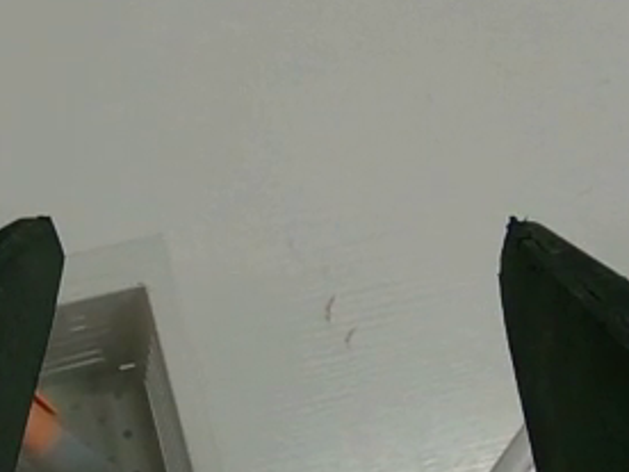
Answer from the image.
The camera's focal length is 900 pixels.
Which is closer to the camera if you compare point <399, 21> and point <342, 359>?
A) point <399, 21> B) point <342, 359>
B
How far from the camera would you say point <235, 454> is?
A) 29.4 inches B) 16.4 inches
B
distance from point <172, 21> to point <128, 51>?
1.3 inches
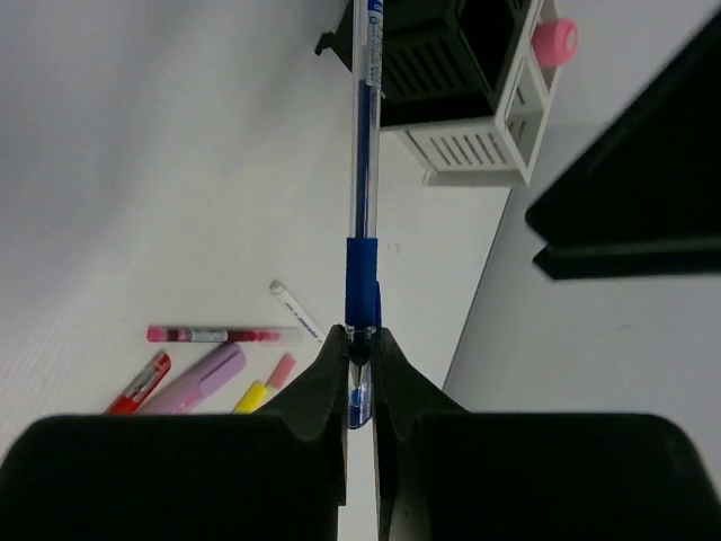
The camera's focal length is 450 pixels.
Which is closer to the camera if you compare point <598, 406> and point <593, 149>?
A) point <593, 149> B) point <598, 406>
A
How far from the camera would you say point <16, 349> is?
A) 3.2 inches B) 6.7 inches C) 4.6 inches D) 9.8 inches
D
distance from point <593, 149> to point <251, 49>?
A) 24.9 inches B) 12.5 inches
B
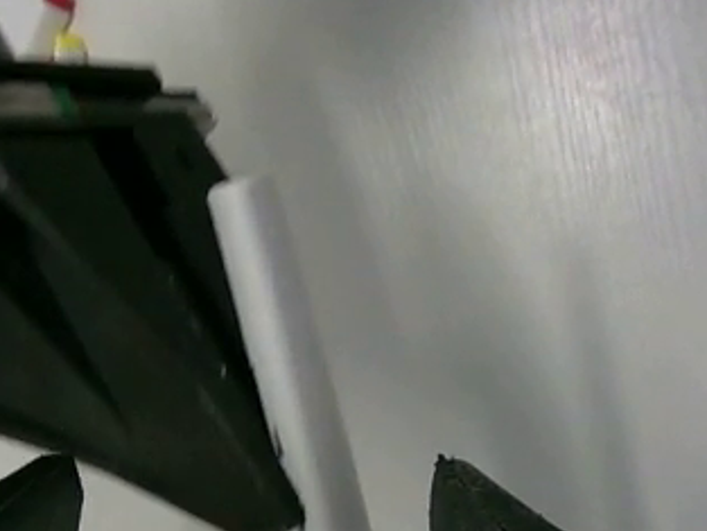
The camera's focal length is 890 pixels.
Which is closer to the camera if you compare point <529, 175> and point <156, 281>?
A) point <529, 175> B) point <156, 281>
B
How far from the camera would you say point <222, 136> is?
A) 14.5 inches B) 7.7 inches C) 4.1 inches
A
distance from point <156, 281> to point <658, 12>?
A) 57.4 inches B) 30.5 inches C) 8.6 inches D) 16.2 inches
C
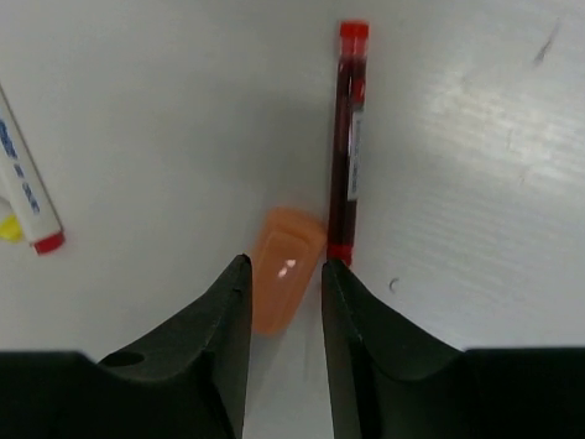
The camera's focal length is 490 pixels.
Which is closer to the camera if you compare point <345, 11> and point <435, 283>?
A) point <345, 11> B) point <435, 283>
A
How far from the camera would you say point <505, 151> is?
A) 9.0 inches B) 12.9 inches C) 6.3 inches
C
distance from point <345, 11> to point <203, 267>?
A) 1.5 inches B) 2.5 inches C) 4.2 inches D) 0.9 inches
C
